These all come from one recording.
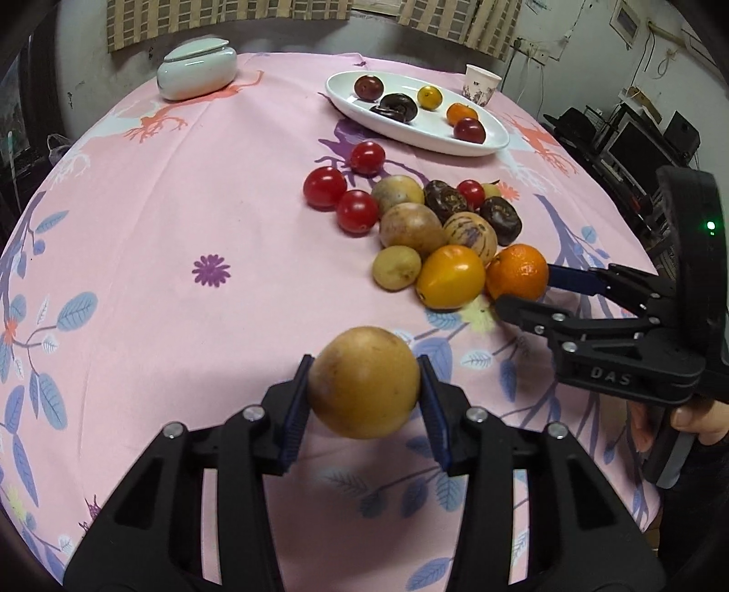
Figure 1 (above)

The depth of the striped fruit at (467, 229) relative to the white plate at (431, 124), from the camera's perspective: closer.
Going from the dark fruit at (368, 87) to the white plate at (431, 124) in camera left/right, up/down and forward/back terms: 0.085 m to the right, 0.050 m down and 0.017 m forward.
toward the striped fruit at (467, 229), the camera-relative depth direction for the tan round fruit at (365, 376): farther
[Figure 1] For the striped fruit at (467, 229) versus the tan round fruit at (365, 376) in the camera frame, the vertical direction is up.
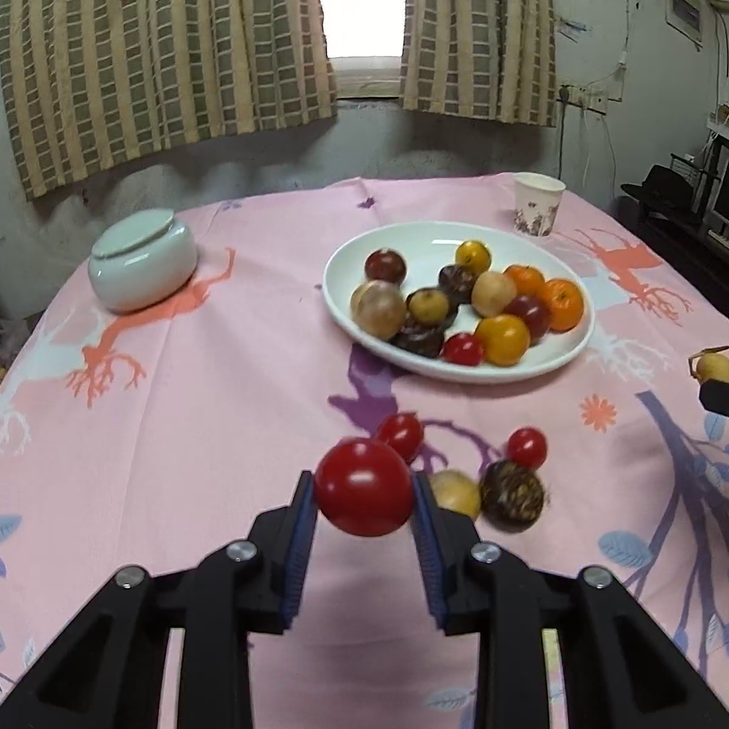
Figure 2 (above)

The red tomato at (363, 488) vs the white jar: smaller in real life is the red tomato.
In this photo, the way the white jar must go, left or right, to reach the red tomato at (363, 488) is right.
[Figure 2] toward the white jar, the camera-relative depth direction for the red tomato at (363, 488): farther
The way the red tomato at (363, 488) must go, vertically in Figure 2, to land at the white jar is up.
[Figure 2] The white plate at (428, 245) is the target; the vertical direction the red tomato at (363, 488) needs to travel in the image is up.
